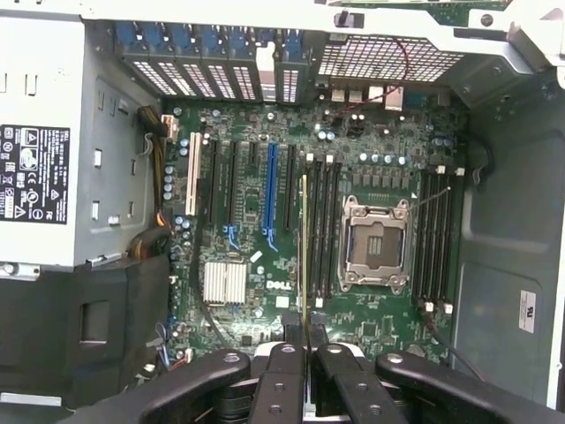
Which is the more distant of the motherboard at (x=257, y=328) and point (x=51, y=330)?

the motherboard at (x=257, y=328)

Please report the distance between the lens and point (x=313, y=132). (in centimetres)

about 37.2 cm

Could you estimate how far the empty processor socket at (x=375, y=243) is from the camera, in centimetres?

about 37.1 cm

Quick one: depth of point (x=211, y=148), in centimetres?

about 36.3 cm

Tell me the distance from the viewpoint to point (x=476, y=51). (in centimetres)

about 23.6 cm

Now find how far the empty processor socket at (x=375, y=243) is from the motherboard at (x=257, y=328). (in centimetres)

about 15.7 cm

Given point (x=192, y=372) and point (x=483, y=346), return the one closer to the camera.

point (x=192, y=372)

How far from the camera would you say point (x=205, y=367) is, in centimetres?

about 9.5 cm

